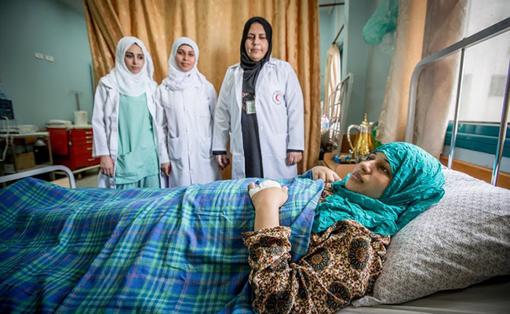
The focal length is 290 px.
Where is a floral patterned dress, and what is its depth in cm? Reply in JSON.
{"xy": [316, 271], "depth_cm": 75.7}
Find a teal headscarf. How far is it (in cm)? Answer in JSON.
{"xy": [395, 197], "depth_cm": 89.7}
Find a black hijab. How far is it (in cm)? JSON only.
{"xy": [249, 63], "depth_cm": 176.7}
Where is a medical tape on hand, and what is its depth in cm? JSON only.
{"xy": [263, 186], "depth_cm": 95.5}
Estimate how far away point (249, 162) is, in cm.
178.3
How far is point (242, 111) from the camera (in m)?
1.75
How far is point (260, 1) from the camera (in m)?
2.02
